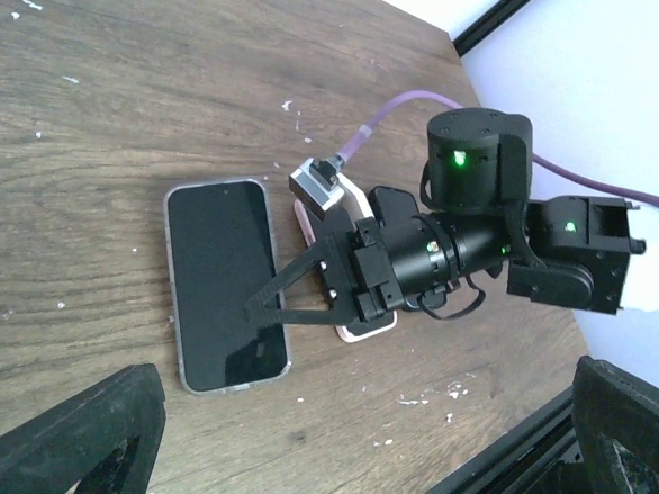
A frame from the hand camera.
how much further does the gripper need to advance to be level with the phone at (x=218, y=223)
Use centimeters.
Around 23.5 centimeters
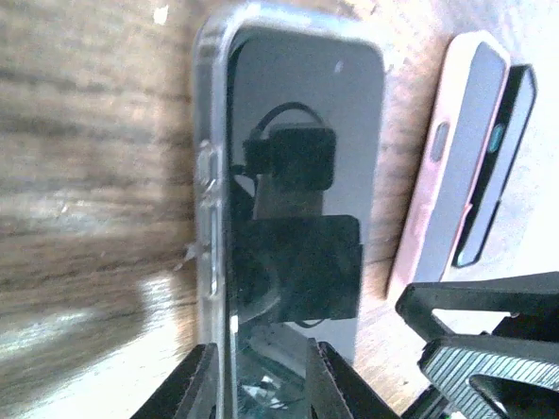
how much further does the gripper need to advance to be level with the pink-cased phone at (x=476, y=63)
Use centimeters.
Around 12.5 centimeters
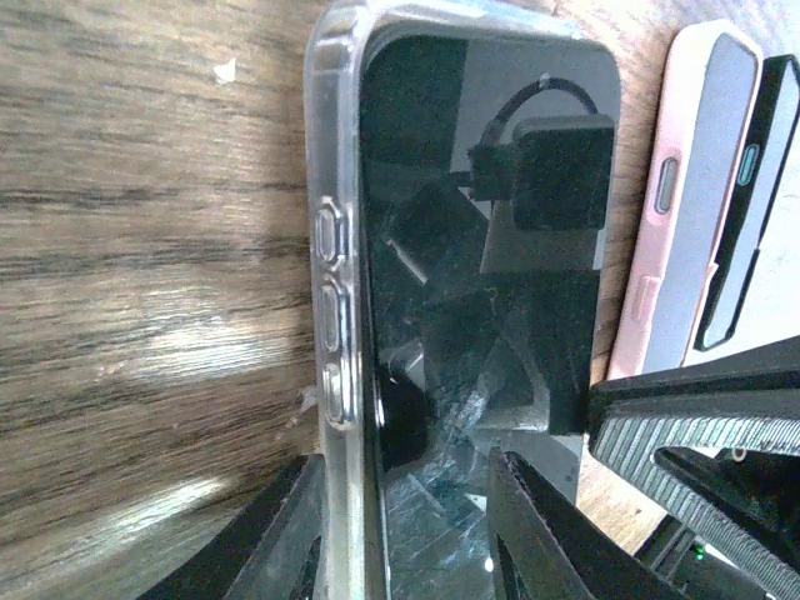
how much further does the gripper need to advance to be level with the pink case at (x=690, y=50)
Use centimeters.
Around 10.8 centimeters
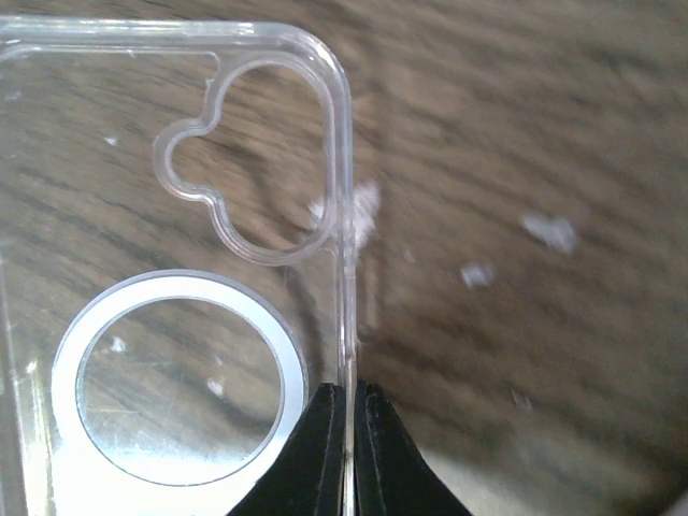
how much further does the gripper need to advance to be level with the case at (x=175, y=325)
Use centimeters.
Around 2.2 centimeters
